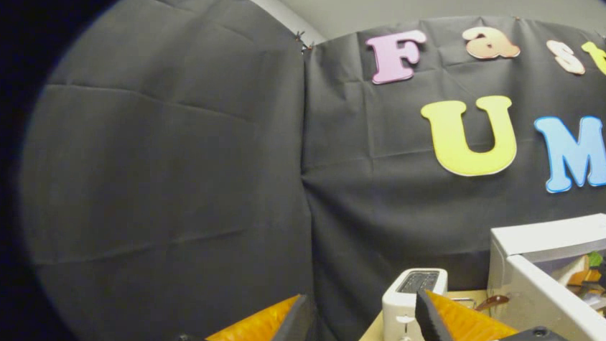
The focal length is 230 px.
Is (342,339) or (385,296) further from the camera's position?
(342,339)

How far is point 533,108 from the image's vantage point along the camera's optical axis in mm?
496

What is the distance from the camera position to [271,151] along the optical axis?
828mm

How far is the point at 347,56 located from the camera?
1035mm

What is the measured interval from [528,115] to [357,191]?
2.471 ft

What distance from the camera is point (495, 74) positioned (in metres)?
0.615

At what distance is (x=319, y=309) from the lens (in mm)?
867

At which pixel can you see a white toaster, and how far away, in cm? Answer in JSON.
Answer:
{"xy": [411, 299], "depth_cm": 36.2}

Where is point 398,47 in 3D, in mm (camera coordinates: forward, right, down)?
(912, 415, -704)

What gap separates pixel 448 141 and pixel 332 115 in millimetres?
489

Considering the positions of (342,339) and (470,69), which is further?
(342,339)

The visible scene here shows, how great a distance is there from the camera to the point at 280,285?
677mm

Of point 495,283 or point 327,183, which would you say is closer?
point 495,283

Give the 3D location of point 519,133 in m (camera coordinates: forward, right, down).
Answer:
(0.527, 0.732, -0.180)

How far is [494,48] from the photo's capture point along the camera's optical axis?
2.041 feet

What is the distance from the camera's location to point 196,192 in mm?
577

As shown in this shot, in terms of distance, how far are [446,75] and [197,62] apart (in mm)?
947

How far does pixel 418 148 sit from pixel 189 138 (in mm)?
739
